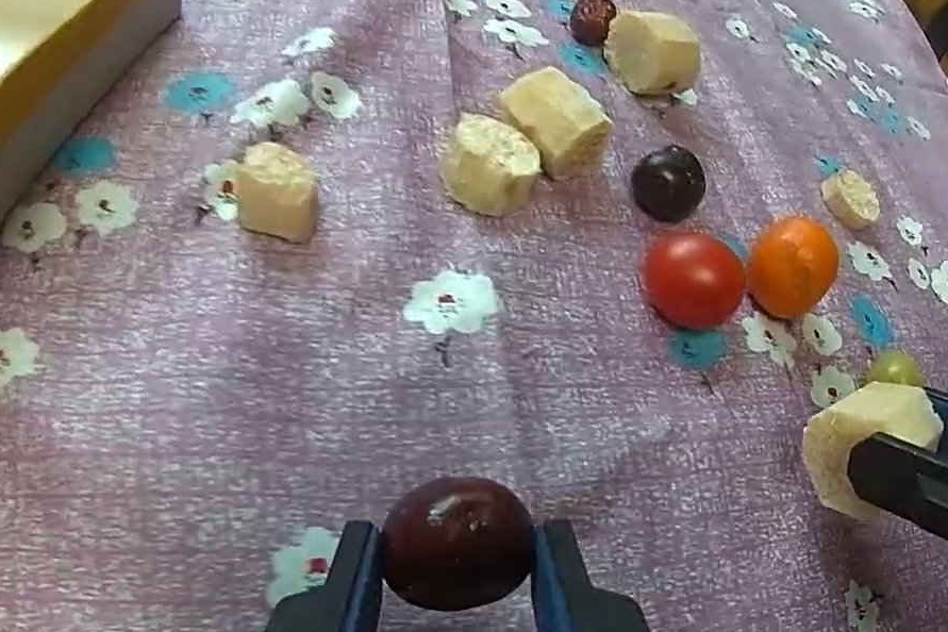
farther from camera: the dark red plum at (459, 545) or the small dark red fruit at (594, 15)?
small dark red fruit
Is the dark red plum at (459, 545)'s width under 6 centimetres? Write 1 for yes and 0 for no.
1
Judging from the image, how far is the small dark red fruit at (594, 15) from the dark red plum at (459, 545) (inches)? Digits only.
9.7
